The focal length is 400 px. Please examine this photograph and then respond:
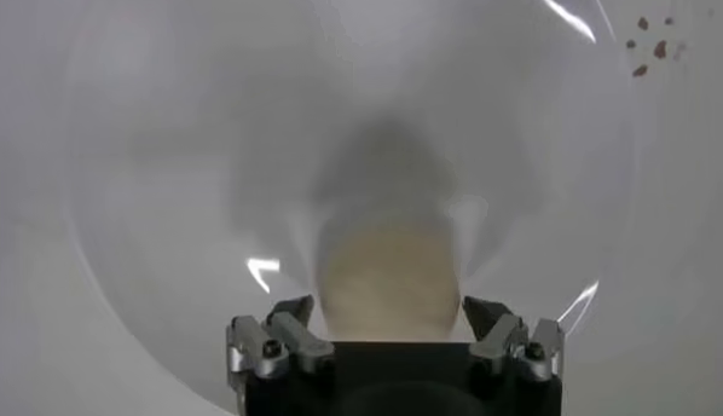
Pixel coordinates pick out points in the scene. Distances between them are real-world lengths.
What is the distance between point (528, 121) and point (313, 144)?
0.439ft

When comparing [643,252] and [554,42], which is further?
[643,252]

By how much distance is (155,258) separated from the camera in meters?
0.23

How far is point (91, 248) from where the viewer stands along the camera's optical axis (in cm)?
21.9

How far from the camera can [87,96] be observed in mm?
210

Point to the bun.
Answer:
(385, 271)

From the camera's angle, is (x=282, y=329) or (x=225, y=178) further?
(x=225, y=178)

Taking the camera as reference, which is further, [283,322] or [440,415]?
[283,322]

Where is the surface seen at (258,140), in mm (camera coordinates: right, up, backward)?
(-61, 39, -234)

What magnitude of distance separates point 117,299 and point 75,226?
5.3 cm

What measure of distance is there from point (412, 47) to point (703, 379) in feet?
0.99

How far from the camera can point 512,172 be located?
247 millimetres

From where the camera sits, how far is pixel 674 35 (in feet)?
0.81

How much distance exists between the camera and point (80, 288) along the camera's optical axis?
0.785 ft

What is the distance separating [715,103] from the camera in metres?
0.25

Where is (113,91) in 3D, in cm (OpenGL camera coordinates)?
(-13.2, 6.2, -21.3)

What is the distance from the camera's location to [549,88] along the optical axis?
0.789 ft

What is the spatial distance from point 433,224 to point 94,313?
21.3 centimetres

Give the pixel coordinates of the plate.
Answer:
[160, 168]
